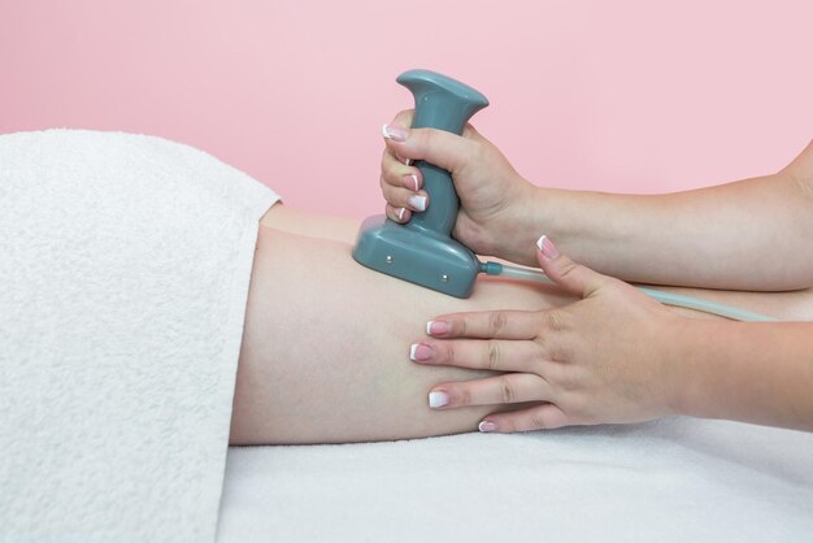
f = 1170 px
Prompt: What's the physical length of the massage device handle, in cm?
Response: About 10.7 cm

